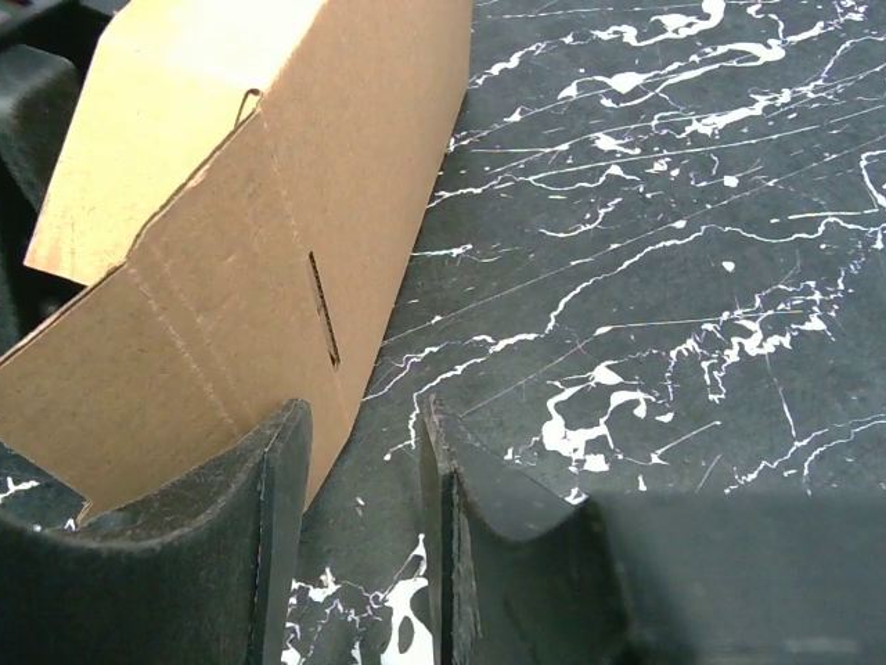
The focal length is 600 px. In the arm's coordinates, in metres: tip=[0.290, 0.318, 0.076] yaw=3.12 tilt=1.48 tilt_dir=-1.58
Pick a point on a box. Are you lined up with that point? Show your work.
Box: pixel (249, 250)
Where the gripper would land if it went straight down: (384, 496)
Error right in the image ≈ -0.015 m
Error up in the image ≈ 0.010 m
Image right, in the arm's axes = (cos(yaw), sin(yaw)) = (cos(3.12), sin(3.12)) = (-1.000, 0.022)
Image up, in the arm's axes = (-sin(yaw), cos(yaw)) = (-0.022, -1.000)
Move = error right · image right + error up · image up = -0.015 · (-1.000, 0.022) + 0.010 · (-0.022, -1.000) = (0.015, -0.010) m
Goal = tip + move = (0.290, 0.318) + (0.015, -0.010) = (0.305, 0.308) m
Length of the move = √(0.015² + (-0.010)²) = 0.018 m
Lined up (within 0.02 m)? 0.018 < 0.02, so yes
